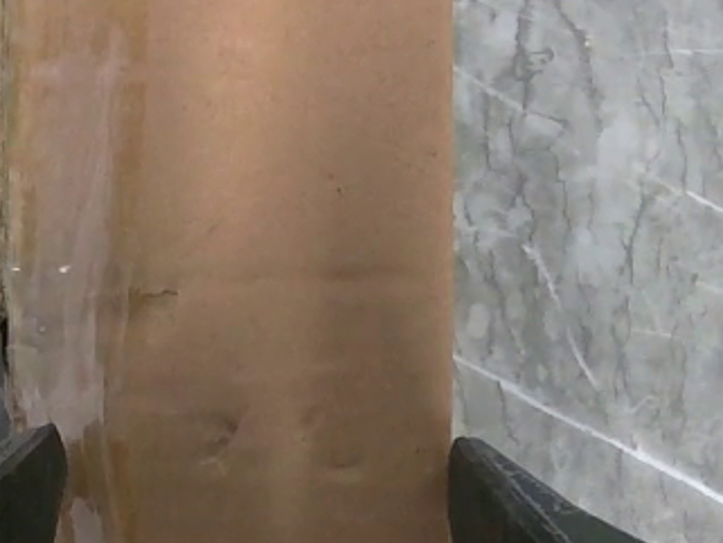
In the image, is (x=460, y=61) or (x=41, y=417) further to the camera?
(x=460, y=61)

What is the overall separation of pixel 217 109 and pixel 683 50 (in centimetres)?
17.4

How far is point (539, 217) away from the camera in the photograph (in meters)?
0.265

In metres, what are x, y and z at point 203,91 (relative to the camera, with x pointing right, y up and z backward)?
(-0.028, 0.031, -0.156)

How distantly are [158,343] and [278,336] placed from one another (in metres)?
0.021

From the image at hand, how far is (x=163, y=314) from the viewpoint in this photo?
15.1 cm

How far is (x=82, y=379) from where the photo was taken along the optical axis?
148mm

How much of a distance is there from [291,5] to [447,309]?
6.0 centimetres

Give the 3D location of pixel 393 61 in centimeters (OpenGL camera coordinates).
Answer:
(0.5, 3.6, -15.9)

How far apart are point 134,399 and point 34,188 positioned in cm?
4.1

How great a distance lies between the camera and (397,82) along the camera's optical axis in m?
0.158

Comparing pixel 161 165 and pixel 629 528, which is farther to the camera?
pixel 629 528

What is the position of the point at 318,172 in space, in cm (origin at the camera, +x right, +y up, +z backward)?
(-0.8, 1.7, -15.6)

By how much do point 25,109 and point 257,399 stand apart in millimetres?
66

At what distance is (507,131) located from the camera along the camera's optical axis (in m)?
0.268

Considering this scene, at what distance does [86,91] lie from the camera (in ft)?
0.510

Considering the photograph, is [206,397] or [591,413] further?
[591,413]

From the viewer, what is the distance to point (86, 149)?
0.154 metres

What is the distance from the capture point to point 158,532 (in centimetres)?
14.6

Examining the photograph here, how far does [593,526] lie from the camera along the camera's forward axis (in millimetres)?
103

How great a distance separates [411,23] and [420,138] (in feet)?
0.067
